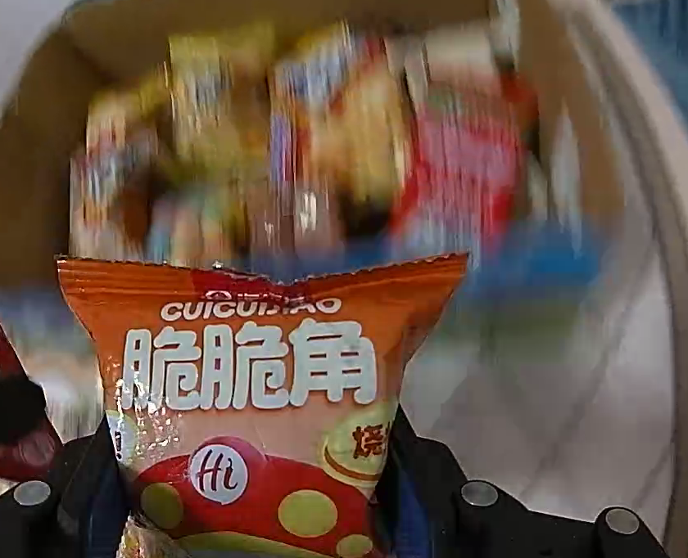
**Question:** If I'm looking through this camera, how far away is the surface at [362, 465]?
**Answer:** 88 mm.

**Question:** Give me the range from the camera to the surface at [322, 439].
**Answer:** 88 mm.

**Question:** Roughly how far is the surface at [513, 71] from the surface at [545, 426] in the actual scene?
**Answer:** 209 mm.

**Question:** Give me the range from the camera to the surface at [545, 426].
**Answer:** 250 mm.

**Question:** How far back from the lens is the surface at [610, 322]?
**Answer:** 258 mm.

